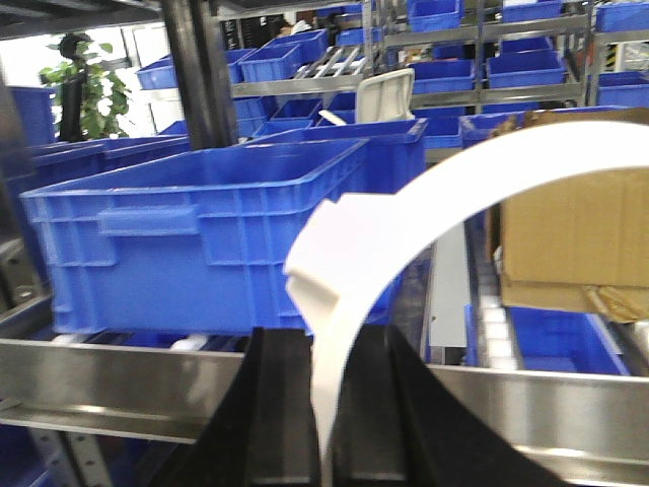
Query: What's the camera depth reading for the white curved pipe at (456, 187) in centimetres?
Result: about 9.7 centimeters
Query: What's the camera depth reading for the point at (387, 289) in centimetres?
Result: about 58.2 centimeters
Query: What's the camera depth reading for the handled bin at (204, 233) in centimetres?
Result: about 50.7 centimeters
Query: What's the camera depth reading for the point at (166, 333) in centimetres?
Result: about 55.1 centimeters
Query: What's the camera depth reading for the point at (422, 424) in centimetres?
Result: about 7.8 centimeters
